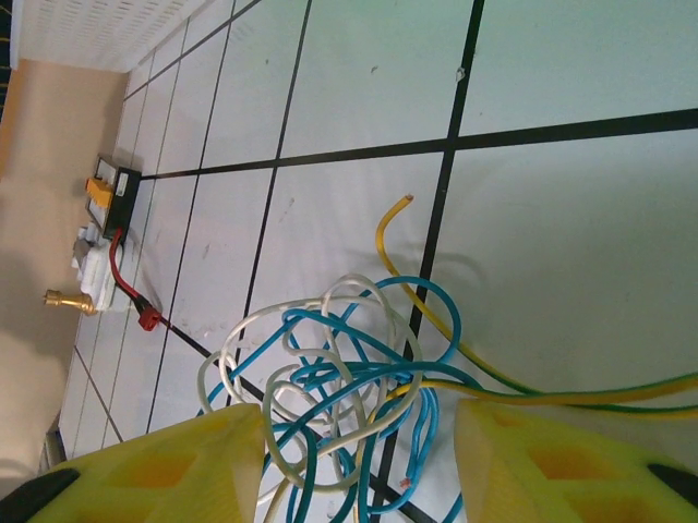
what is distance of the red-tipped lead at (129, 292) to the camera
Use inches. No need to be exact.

Roughly 12 in.

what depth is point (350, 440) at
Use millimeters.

Somewhere near 99 mm.

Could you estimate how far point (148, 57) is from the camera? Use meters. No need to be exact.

Depth: 0.45 m.

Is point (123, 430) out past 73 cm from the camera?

No

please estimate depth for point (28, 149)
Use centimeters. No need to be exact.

Somewhere near 52 cm.

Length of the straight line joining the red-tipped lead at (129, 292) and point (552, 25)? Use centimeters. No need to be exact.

Around 31 cm.

